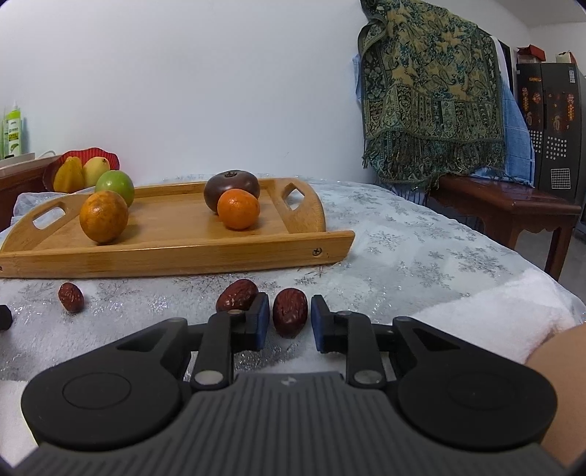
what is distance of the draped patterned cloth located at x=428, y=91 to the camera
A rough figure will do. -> approx. 67 centimetres
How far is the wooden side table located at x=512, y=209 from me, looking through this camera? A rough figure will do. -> approx. 42 centimetres
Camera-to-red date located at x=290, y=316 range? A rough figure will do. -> approx. 13 centimetres
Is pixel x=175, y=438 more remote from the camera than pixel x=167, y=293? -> no
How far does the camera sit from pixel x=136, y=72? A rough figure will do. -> approx. 59 centimetres
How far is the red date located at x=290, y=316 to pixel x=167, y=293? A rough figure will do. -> approx. 10 centimetres
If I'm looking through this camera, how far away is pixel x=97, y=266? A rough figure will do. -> approx. 18 centimetres
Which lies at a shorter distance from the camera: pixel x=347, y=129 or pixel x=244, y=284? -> pixel x=244, y=284
